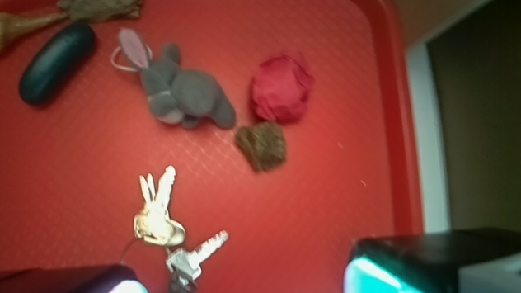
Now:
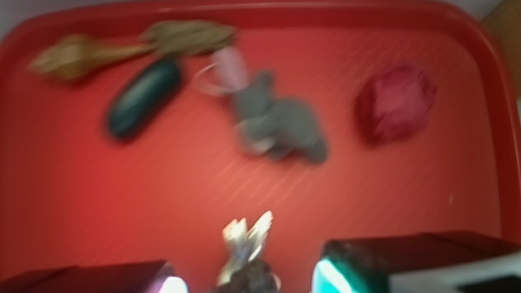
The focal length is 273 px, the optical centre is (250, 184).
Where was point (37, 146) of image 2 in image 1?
out of view
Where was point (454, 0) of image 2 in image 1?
out of view
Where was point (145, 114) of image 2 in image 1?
[59, 77]
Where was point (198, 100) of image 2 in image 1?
[108, 62]
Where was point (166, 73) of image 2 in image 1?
[75, 38]
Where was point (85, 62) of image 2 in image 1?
[4, 34]
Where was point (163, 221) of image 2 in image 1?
[83, 174]
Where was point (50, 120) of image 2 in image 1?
out of view
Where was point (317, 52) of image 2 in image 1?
[218, 14]
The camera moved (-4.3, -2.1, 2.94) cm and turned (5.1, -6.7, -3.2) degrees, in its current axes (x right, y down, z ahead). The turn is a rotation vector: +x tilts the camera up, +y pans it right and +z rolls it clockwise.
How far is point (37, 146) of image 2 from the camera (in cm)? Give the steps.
In image 1: out of view, so can't triangulate
Depth by eye: about 18.9 cm
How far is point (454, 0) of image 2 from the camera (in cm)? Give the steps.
In image 1: out of view, so can't triangulate
Depth by eye: about 19.3 cm
